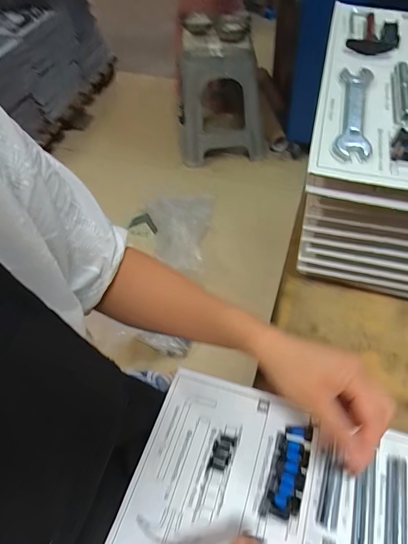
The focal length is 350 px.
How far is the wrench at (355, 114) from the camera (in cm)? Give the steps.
Edge pixels: (346, 68), (345, 161)
Actual size across the line of sight ≈ 9.6 cm
Size in the image = √((346 - 345)² + (161 - 68)²) = 93 px
Depth = focal length · actual size / size in the image = 350 · 9.6 / 93 = 36.1 cm
